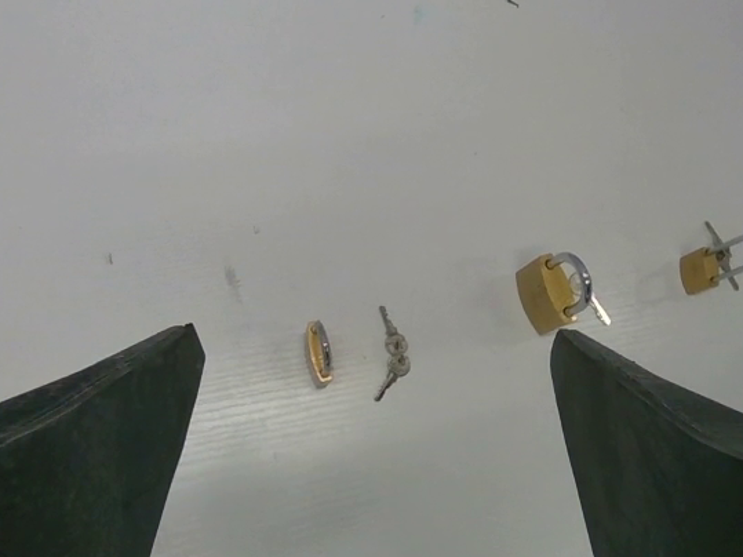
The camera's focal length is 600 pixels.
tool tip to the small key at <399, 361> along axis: 11.9 centimetres.
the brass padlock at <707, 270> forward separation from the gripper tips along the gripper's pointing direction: 19.7 centimetres.
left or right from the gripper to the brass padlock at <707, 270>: Right.
